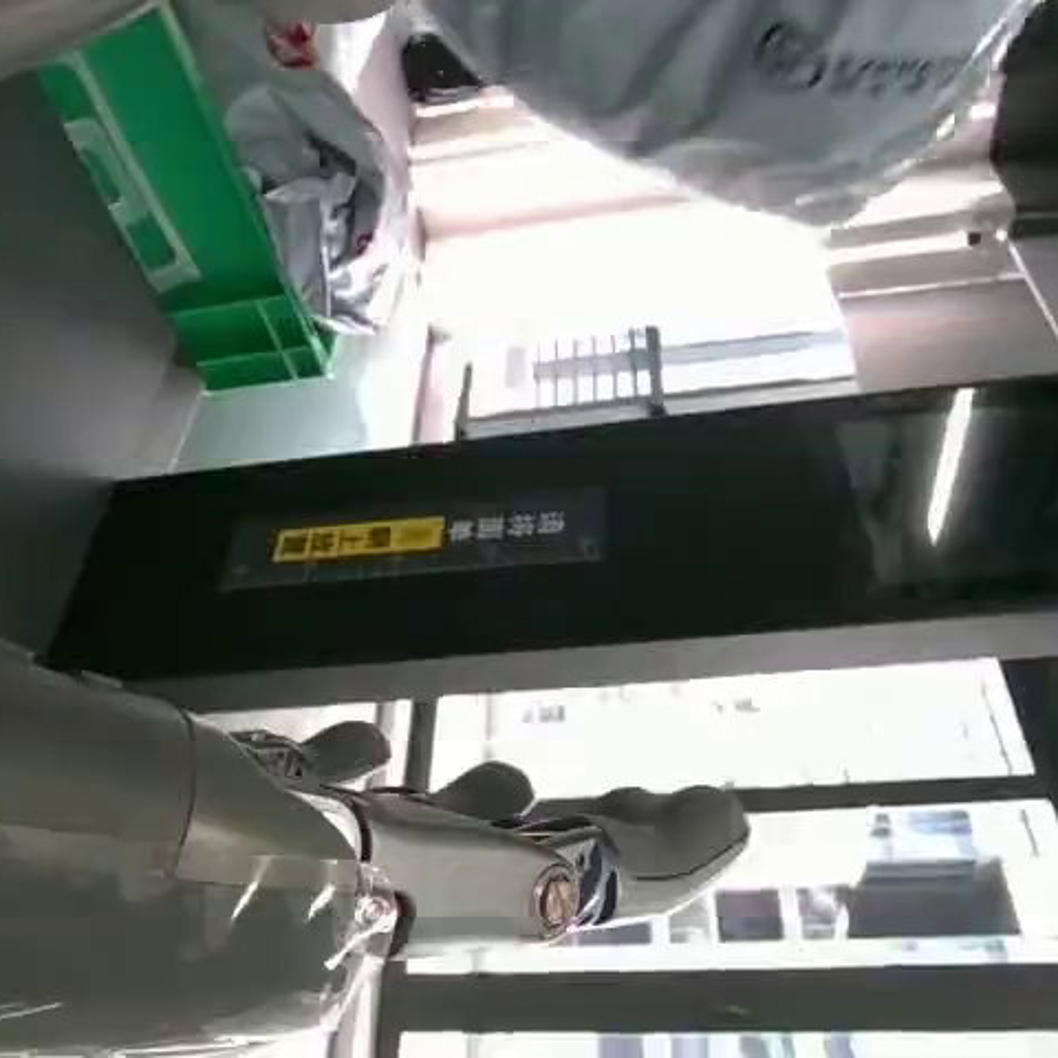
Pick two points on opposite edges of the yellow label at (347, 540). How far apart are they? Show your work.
Physical span ≈ 9.4 cm
Edge pixels: (275, 547), (444, 533)
Span in the image = √((444 - 275)² + (547 - 533)²) = 170 px
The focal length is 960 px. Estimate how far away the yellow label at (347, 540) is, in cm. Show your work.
Depth = focal length · physical span / span in the image = 960 · 9.4 / 170 = 53.1 cm
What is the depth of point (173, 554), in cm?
53.3
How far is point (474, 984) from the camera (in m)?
2.990
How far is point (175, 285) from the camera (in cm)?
68.9
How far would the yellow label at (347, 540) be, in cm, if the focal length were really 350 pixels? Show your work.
Depth = focal length · physical span / span in the image = 350 · 9.4 / 170 = 19.4 cm
